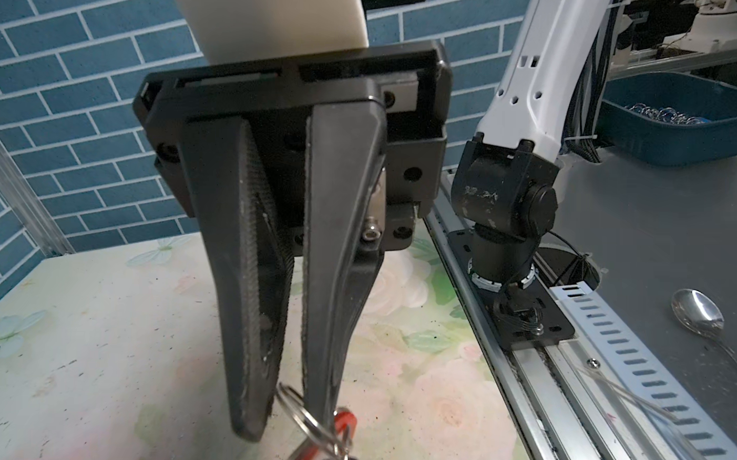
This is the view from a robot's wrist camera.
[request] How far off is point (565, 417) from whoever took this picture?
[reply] 28.5 centimeters
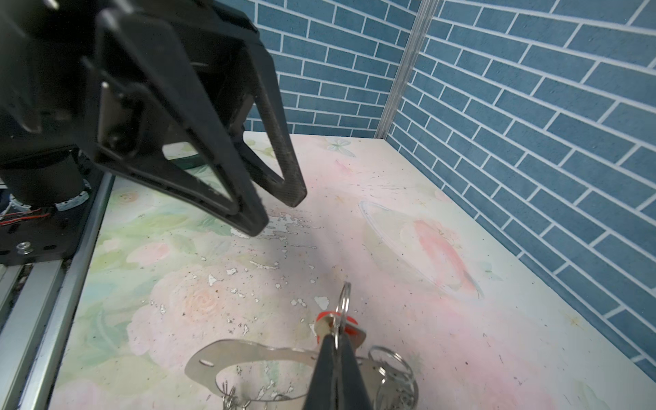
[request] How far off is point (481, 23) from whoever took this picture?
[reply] 56.2 centimeters
